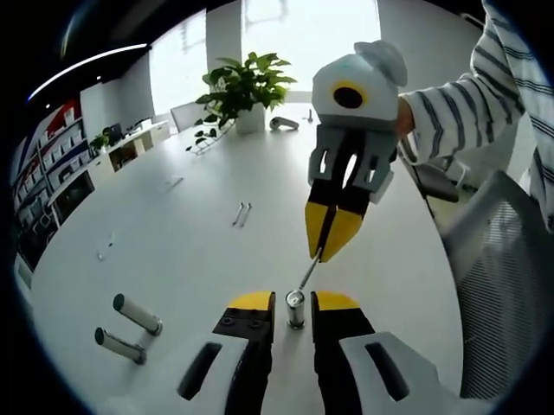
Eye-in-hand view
Query: Looking at this photo, what's the depth of the spot at pixel x=215, y=291?
Result: 18.6 cm.
Query: I'm trying to figure out if the spot at pixel x=396, y=272 or the spot at pixel x=299, y=193 is closer to the camera. Which?
Result: The spot at pixel x=396, y=272.
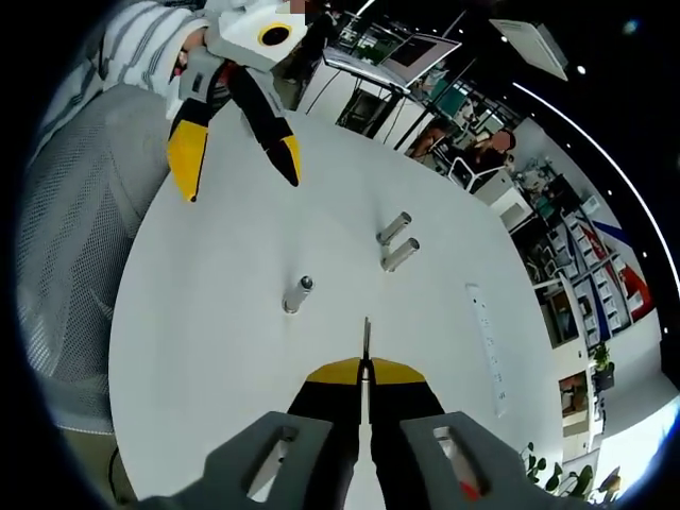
Query: Looking at this photo, what's the depth of the spot at pixel x=470, y=250?
Result: 53.6 cm.
Query: I'm trying to figure out if the spot at pixel x=465, y=256 or the spot at pixel x=288, y=402 is closer to the camera. Which?
Result: The spot at pixel x=288, y=402.
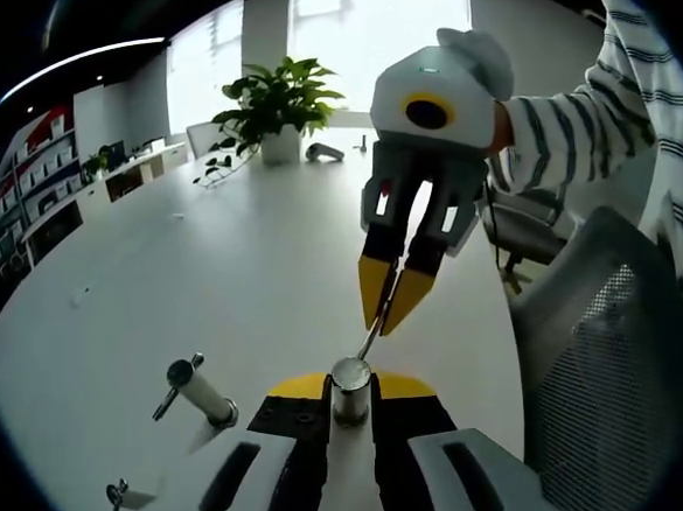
Query: Looking at this photo, what's the depth of the spot at pixel x=325, y=365?
Result: 18.5 cm.
Query: I'm trying to figure out if the spot at pixel x=388, y=147 or the spot at pixel x=206, y=203 is closer to the camera. Which?
Result: The spot at pixel x=388, y=147.
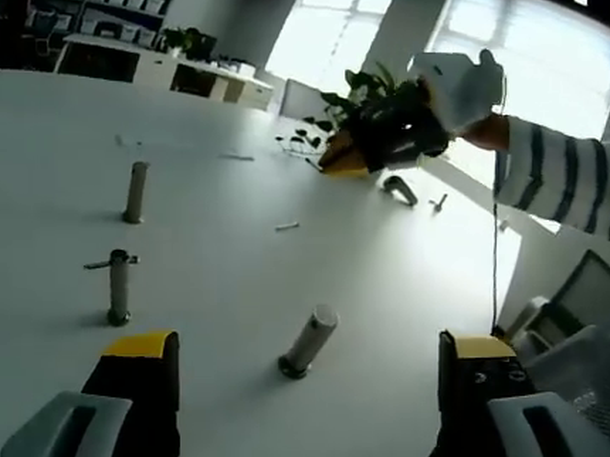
Query: Looking at this photo, what's the depth of the spot at pixel x=149, y=44?
Result: 368.5 cm.
Query: I'm trying to figure out if the spot at pixel x=121, y=229 or the spot at pixel x=319, y=4 is closer to the camera. Which?
Result: The spot at pixel x=121, y=229.
